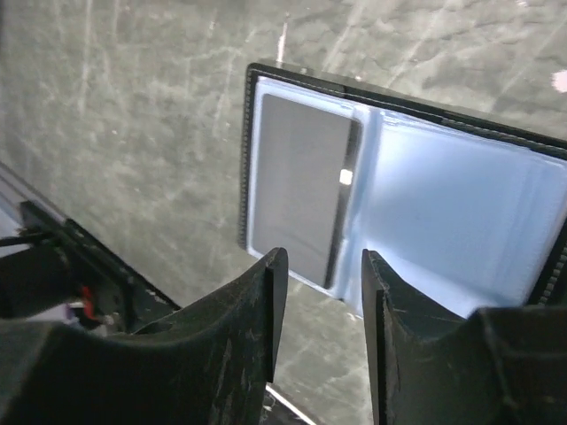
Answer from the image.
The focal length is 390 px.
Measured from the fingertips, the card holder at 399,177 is 4 cm away.
